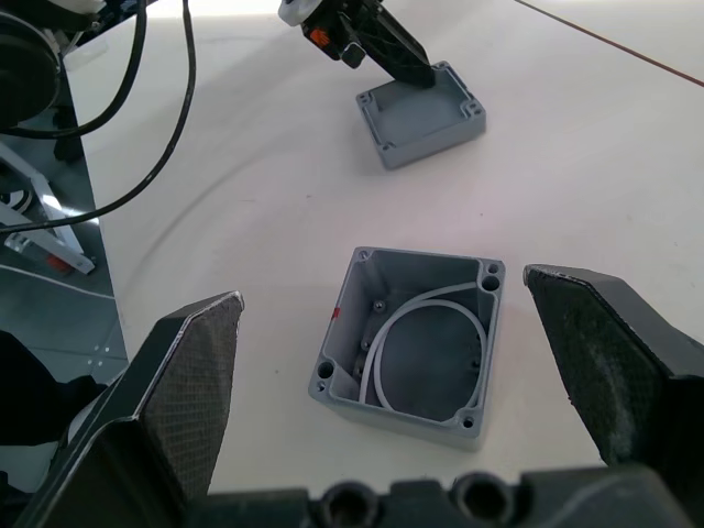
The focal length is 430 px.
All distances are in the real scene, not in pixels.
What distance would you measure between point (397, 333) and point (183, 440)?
0.158 m

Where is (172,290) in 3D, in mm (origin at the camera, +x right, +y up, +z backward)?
(-125, -18, -292)

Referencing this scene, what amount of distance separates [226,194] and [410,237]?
6.07 inches

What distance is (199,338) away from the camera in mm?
80

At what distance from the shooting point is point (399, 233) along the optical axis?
269mm

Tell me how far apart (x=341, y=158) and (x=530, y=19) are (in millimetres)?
210

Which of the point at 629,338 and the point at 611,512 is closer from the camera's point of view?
the point at 611,512

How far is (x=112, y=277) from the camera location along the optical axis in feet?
1.023

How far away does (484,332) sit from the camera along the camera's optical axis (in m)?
0.184

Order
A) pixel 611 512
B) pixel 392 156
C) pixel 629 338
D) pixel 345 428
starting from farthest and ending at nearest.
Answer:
pixel 392 156, pixel 345 428, pixel 629 338, pixel 611 512

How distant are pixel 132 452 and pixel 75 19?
0.306m

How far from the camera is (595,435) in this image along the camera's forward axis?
0.075 metres

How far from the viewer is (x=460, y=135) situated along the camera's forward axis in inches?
11.56

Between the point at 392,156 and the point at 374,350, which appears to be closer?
the point at 374,350

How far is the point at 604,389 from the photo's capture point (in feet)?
0.236

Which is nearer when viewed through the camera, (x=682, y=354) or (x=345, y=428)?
(x=682, y=354)

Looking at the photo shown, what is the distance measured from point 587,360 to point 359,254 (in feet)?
0.464

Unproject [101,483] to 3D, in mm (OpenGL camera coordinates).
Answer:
(-34, -30, -57)

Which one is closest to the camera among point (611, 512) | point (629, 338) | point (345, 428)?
point (611, 512)

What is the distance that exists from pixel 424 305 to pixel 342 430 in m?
0.073

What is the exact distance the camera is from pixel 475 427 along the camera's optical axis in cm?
16.0

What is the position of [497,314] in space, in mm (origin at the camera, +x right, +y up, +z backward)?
(59, -20, -175)

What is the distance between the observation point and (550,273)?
0.093 meters
